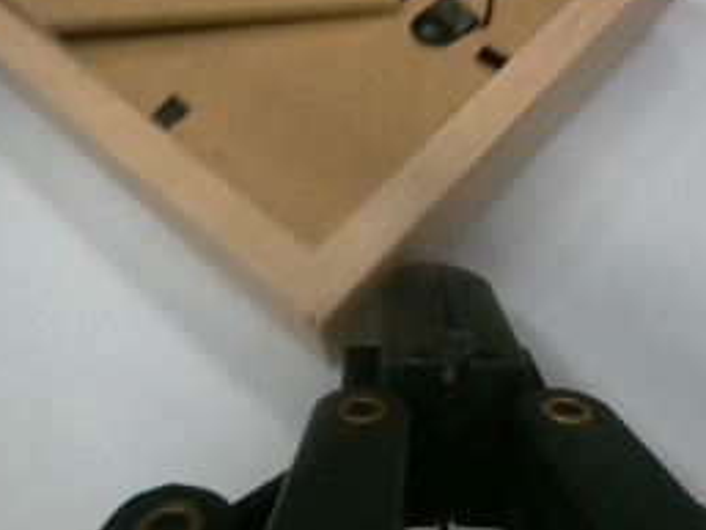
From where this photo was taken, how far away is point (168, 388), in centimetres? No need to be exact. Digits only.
12
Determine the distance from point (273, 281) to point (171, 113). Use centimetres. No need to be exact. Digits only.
6
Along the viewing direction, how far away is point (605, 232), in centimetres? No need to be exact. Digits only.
12
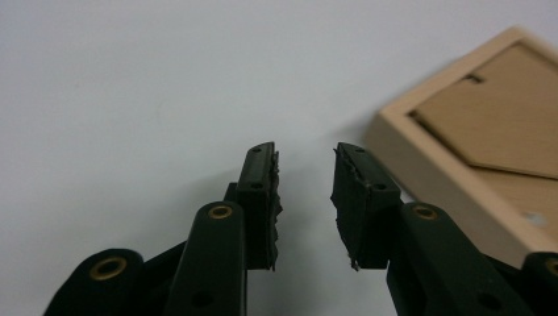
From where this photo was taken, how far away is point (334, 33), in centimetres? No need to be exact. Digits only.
20
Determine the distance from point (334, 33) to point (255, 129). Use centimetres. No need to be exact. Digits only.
10
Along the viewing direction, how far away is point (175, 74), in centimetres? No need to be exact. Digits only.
17
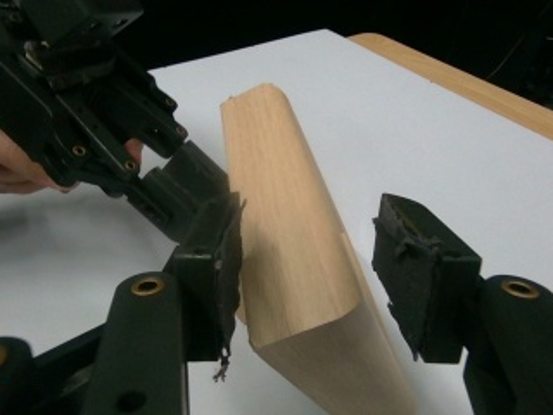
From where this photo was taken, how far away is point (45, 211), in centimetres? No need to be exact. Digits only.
28
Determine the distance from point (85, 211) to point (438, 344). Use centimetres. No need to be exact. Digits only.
27
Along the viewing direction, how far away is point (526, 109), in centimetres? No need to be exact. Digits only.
43
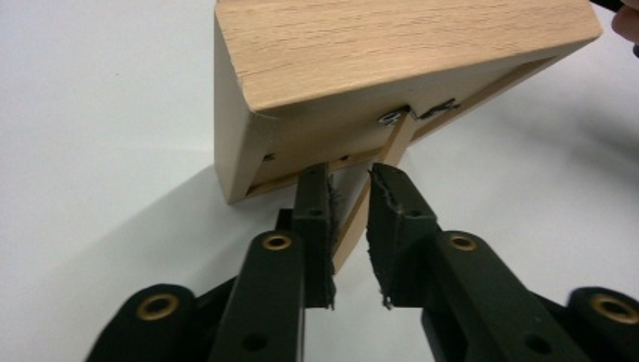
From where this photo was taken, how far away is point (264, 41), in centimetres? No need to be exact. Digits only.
7
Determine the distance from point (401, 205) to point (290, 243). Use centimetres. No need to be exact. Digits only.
3
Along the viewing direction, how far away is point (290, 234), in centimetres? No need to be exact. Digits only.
8
